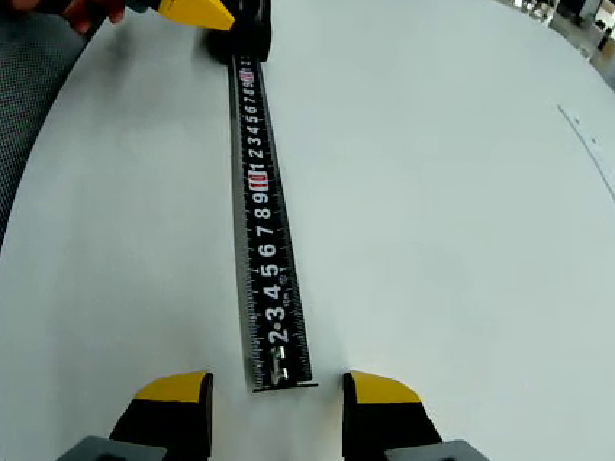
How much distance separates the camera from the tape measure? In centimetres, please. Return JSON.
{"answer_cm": 13}
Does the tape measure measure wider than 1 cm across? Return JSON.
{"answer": true}
